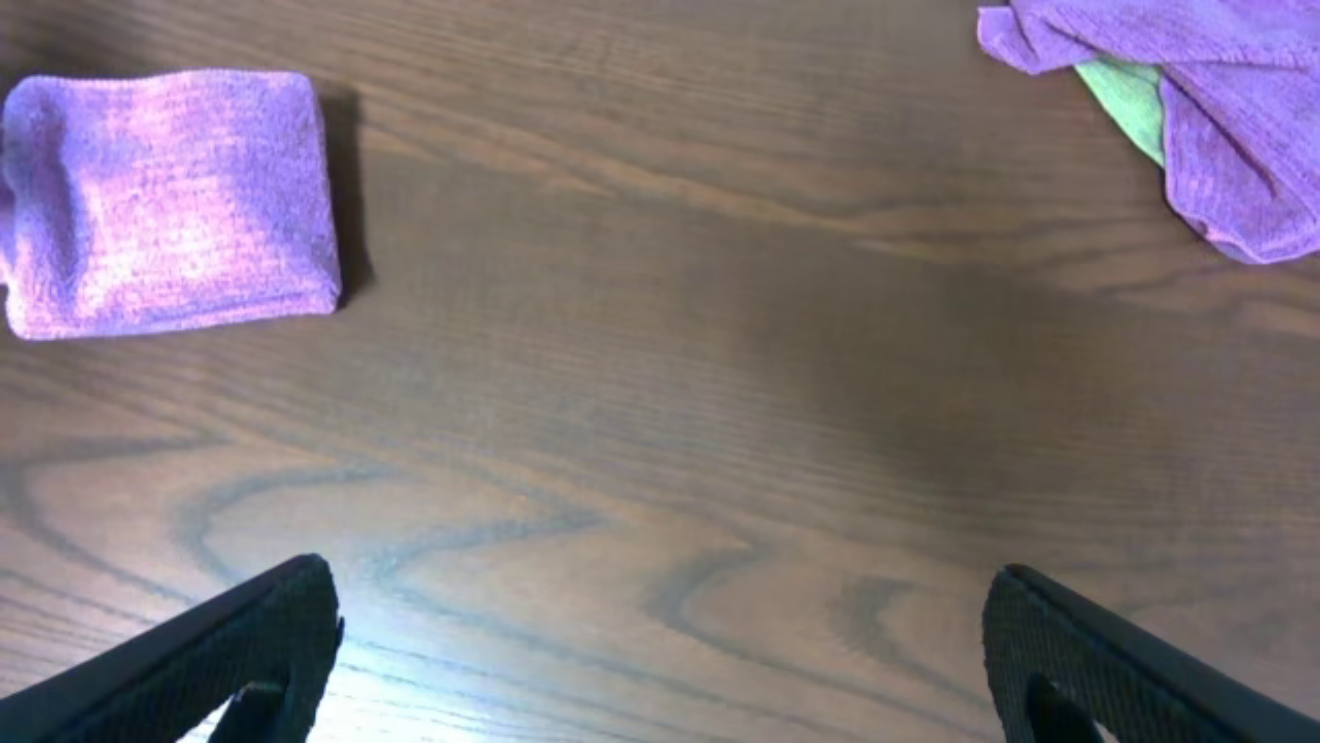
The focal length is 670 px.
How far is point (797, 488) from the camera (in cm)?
34.3
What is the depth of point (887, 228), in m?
0.387
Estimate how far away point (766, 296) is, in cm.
37.2
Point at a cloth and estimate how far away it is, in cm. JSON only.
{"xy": [168, 223], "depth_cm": 31.7}
